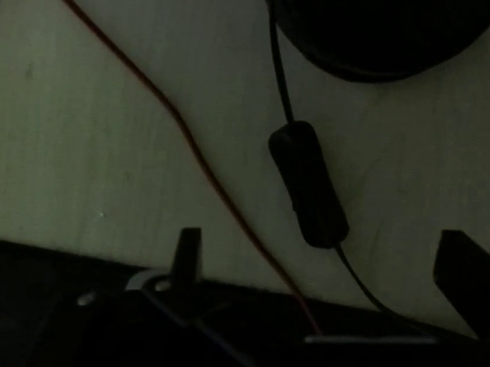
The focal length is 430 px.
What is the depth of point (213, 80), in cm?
19.5
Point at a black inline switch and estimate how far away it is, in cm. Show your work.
Position in the image: (292, 142)
Edge pixels: (286, 125), (333, 245)
Size in the image = sqrt((333 - 286)^2 + (245 - 125)^2) = 129 px
Real size ≈ 5.9 cm
Depth = focal length * real size / size in the image = 430 * 5.9 / 129 = 19.7 cm
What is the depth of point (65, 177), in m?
0.191
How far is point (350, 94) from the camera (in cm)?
20.7
